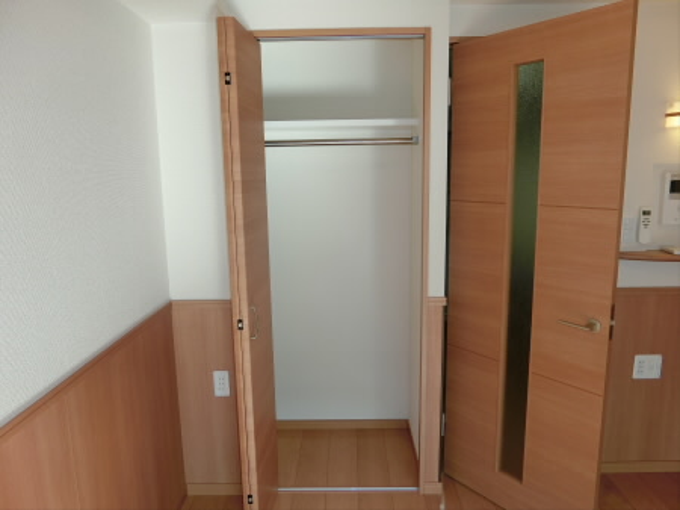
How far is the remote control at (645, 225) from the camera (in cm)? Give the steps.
Opposite edges: (645, 206), (643, 244)
Real size across the view ≈ 16.3 cm
Size in pixels = √((645 - 643)² + (244 - 206)²) = 38 px
Focal length ≈ 490 px
Distance from the camera = focal length × real size / size in pixels = 490 × 16.3 / 38 = 210.2 cm
